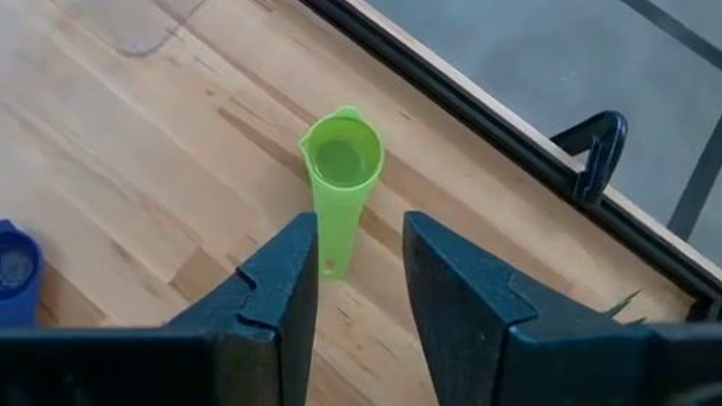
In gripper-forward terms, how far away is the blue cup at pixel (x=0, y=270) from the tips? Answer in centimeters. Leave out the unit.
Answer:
19.7
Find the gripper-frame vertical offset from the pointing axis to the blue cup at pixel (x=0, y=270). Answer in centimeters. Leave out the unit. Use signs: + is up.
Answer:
-15.2
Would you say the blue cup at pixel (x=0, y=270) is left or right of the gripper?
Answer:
left
